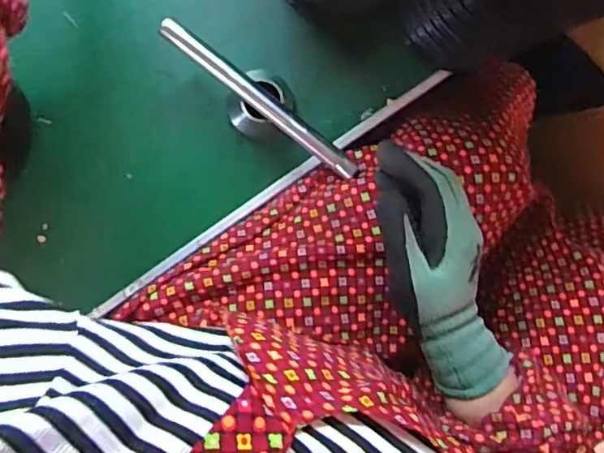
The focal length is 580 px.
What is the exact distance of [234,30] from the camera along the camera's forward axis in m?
0.547

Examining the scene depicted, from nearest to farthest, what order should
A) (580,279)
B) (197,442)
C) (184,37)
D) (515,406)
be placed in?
(197,442) < (515,406) < (184,37) < (580,279)

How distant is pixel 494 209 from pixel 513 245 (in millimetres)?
113

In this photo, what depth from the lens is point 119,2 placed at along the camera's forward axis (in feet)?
1.717

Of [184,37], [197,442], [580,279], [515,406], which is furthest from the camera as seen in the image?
[580,279]

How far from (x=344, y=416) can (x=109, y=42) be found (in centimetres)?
40.1

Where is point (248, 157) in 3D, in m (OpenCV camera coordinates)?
(-0.053, -0.067, 0.567)

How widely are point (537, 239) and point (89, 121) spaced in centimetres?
44.6

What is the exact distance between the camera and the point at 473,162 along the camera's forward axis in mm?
482

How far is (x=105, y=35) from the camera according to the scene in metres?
0.526

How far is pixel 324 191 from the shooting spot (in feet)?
1.699

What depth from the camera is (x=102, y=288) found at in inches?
22.47

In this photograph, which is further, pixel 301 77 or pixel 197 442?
pixel 301 77

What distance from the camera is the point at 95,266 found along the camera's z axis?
22.29 inches

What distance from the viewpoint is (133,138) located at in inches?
21.76

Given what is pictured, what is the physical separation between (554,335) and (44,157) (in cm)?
48.8

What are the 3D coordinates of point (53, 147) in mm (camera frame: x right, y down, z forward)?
(-230, -73, 535)

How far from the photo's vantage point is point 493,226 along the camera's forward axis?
500 millimetres

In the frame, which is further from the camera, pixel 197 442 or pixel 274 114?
pixel 274 114

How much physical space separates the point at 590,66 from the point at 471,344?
37.8cm

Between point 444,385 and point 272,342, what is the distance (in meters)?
0.178

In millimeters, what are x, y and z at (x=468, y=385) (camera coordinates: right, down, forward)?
(124, 118, 431)
